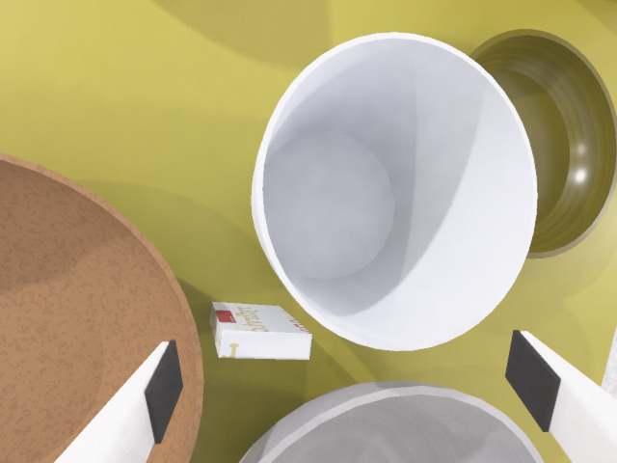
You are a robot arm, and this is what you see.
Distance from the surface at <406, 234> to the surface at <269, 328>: 8 centimetres
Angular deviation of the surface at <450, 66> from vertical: 5°
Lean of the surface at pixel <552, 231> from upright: 30°
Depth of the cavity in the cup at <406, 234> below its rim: 7 centimetres
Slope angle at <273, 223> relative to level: 0°
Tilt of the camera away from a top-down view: 17°
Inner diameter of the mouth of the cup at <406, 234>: 9 centimetres
